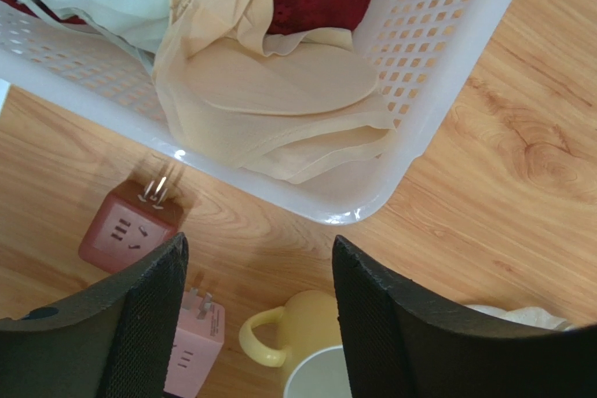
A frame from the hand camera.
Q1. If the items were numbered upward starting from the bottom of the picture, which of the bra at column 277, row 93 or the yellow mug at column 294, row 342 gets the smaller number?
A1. the yellow mug

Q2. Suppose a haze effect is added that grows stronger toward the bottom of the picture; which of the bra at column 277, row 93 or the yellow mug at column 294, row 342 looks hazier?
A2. the yellow mug

